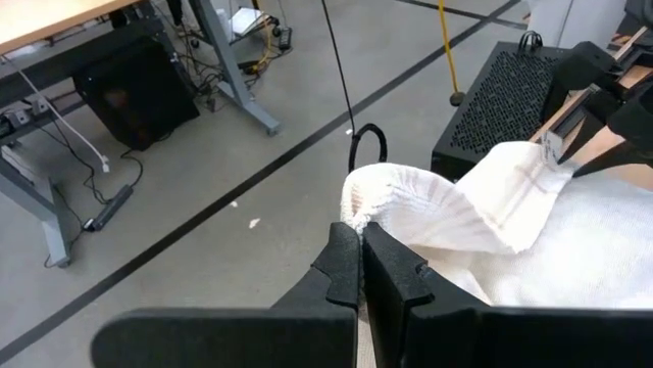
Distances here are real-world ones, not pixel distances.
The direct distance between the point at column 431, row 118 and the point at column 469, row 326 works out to 184cm.
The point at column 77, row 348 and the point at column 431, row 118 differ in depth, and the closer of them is the point at column 77, row 348.
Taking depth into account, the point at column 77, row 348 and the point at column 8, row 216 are 107cm apart.
